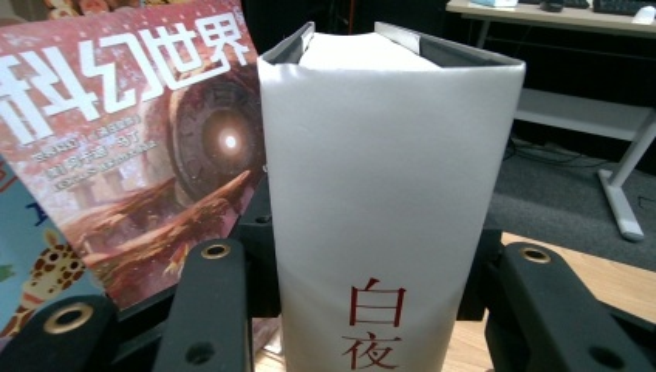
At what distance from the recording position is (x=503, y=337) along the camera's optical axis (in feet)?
0.23

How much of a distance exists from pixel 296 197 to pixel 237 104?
221mm

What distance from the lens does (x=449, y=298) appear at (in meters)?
0.07

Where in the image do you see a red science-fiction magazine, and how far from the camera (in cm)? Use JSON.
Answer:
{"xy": [132, 146], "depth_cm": 20.7}

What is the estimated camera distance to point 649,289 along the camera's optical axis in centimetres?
34.9

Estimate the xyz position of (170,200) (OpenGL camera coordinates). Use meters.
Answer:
(-0.105, -0.010, -0.225)

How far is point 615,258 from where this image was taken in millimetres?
1242

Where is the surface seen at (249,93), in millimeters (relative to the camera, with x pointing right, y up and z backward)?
(-62, 74, -272)

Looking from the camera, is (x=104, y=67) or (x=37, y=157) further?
(x=104, y=67)

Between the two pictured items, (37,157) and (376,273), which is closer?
(376,273)

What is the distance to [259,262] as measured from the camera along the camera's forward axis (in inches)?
3.15

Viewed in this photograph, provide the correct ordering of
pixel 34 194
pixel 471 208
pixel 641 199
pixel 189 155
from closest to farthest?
pixel 471 208, pixel 34 194, pixel 189 155, pixel 641 199

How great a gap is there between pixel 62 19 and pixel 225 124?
0.355ft

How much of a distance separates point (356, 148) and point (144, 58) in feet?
0.70

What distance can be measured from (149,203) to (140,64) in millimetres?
88

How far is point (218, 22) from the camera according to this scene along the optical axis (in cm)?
25.4

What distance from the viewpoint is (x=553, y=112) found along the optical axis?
1.52 meters

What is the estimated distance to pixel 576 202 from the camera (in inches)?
58.91
